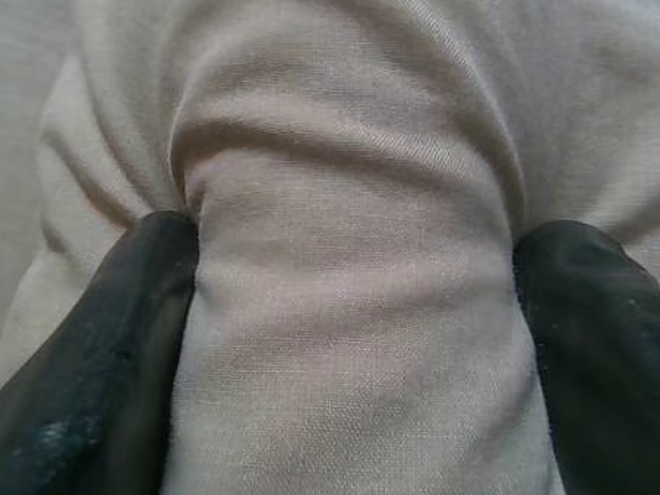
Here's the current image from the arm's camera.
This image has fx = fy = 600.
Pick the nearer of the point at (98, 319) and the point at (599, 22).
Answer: It's the point at (98, 319).
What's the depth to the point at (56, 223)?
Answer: Somewhere near 0.113 metres.
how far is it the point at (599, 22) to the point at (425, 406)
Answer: Best guess: 0.072 metres.
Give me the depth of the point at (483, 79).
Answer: Roughly 0.077 metres.
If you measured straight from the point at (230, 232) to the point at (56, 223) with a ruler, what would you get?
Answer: Roughly 0.053 metres in a straight line.
